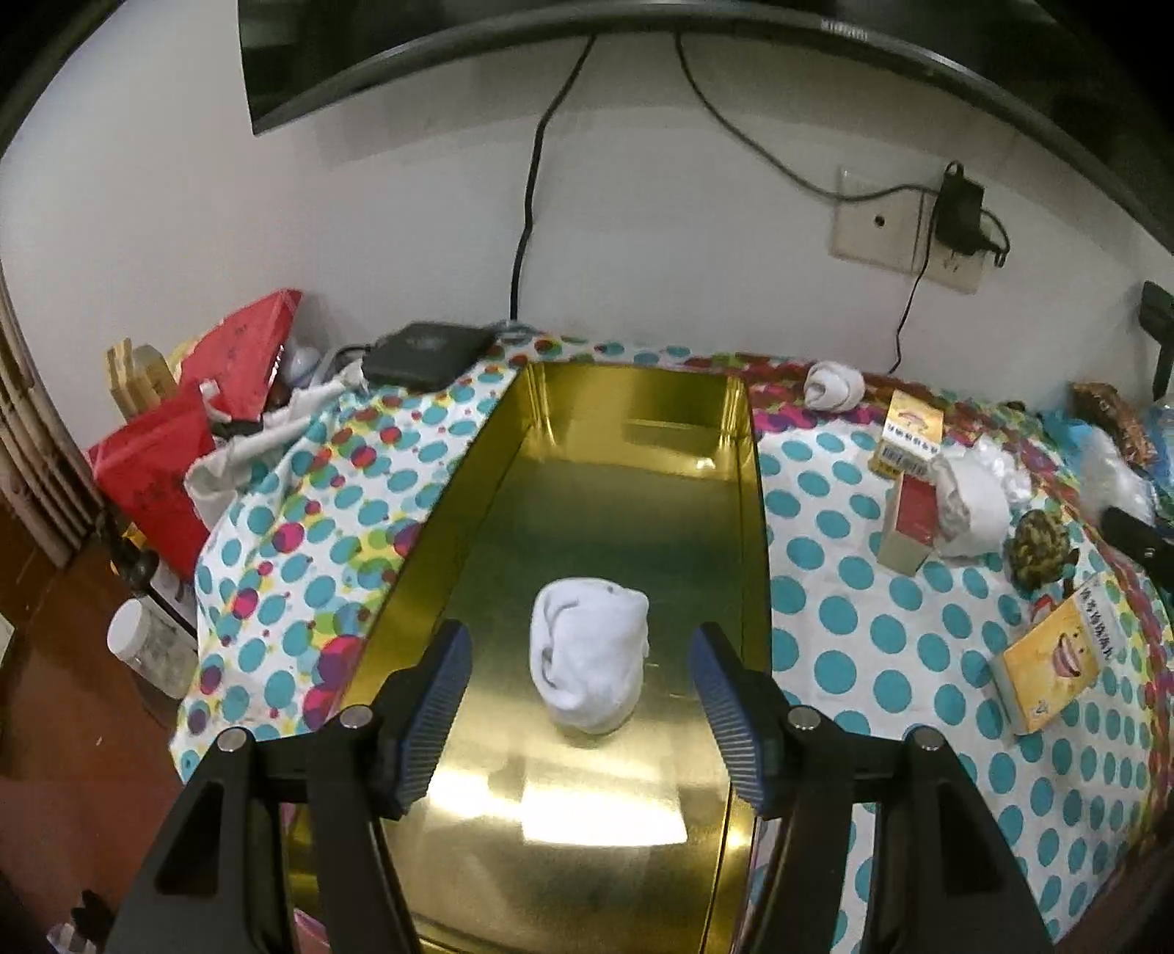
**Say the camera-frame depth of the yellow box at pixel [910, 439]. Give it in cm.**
25.7

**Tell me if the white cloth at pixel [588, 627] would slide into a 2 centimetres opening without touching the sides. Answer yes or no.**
No

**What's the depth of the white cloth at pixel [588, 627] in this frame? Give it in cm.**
16.4

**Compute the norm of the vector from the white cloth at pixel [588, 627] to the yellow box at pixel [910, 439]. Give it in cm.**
26.8

